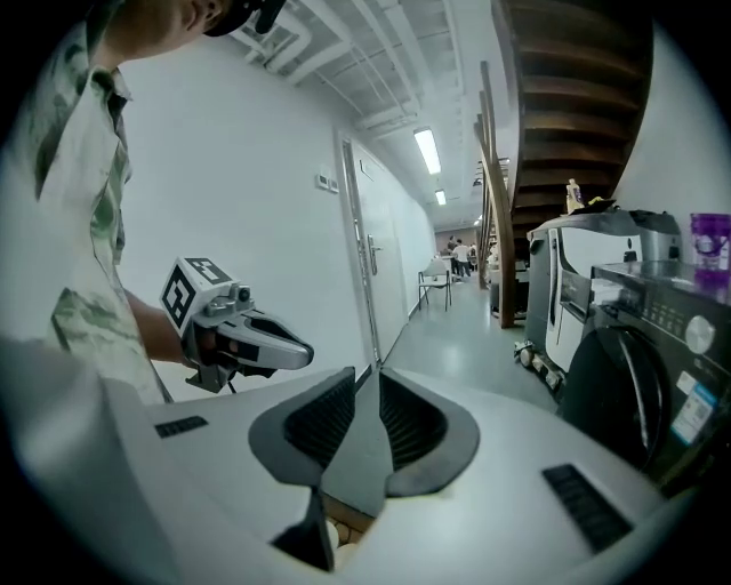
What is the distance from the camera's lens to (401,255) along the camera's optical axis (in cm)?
230.1

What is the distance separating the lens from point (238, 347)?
0.440 ft

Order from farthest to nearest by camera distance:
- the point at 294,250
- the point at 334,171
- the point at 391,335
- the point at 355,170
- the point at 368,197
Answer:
1. the point at 391,335
2. the point at 368,197
3. the point at 355,170
4. the point at 334,171
5. the point at 294,250

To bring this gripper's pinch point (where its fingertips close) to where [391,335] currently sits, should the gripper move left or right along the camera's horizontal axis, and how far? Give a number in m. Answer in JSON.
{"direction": "right", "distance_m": 0.259}

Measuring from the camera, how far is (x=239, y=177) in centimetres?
57.5

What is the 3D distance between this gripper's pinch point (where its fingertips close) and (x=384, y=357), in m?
1.650

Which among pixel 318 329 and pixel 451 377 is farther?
pixel 451 377

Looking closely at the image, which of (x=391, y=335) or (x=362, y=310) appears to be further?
(x=391, y=335)

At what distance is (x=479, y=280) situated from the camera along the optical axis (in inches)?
135.11

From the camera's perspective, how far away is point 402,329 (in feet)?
7.487

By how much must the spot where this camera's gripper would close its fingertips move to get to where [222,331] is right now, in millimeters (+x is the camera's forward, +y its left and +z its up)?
(21, 127, 13)

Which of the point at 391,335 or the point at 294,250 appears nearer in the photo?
the point at 294,250

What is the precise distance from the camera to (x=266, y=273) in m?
0.720

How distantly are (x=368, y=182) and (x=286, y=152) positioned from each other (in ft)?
3.050

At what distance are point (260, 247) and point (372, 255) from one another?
97.7 cm

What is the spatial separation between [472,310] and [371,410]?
7.185ft

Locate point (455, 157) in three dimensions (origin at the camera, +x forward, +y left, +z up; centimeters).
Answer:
(244.3, -154.8, 233.1)

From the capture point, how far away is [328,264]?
1095 mm

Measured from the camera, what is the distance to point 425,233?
3.805m

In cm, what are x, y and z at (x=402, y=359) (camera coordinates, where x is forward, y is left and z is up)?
(160.1, -33.7, -70.3)

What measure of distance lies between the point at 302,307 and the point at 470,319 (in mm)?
2194

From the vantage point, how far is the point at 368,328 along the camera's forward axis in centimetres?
144.1

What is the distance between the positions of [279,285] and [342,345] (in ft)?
2.044

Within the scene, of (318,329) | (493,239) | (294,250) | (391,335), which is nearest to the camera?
(294,250)

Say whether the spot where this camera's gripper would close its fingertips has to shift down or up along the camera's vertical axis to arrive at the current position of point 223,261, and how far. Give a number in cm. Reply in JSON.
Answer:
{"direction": "up", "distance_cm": 15.7}

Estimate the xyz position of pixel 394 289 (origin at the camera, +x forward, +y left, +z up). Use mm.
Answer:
(1989, -308, -21)

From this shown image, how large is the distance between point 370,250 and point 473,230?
3530mm
